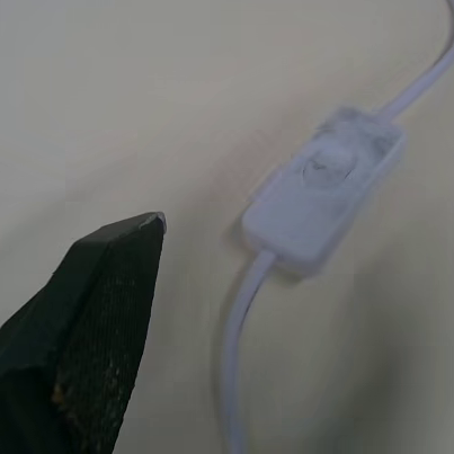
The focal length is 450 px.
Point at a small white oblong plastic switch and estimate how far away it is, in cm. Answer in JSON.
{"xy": [300, 216], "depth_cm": 12.8}
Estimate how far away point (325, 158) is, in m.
0.138
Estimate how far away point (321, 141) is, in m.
0.143
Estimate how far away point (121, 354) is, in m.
0.076
